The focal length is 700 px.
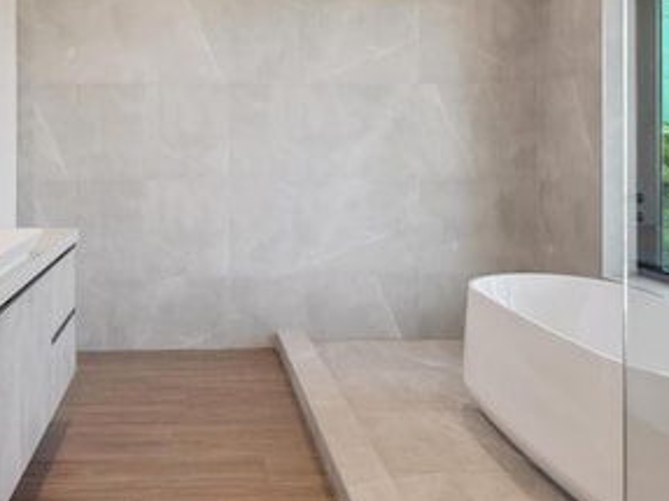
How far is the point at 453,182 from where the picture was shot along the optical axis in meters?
4.41

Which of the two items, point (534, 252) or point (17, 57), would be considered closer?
point (17, 57)

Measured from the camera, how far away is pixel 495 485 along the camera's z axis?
109 inches

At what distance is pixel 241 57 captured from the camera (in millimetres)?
3990

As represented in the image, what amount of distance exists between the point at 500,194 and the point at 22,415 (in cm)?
321

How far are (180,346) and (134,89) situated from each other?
155cm

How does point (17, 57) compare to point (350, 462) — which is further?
point (17, 57)

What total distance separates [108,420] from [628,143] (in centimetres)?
235

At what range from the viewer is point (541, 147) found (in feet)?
14.3

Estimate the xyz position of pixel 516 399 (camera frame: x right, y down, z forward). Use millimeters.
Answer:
(662, 545, 2923)

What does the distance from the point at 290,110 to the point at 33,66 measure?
60.7 inches

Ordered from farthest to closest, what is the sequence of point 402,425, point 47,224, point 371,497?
point 47,224 > point 402,425 > point 371,497

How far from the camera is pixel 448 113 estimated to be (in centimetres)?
433

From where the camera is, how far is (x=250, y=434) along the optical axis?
310 cm

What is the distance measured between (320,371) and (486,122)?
1864 mm

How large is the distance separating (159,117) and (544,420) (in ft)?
8.28

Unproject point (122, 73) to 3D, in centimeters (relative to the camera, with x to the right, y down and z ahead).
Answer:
(-125, -104, 386)

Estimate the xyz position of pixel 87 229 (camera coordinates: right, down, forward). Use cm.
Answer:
(-146, -12, 396)

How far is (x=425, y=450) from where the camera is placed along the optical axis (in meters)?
3.00

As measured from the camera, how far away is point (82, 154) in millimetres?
3894

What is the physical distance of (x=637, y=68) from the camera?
1.97 m

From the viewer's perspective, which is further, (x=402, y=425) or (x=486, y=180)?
(x=486, y=180)

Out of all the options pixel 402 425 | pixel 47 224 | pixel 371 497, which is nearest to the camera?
pixel 371 497
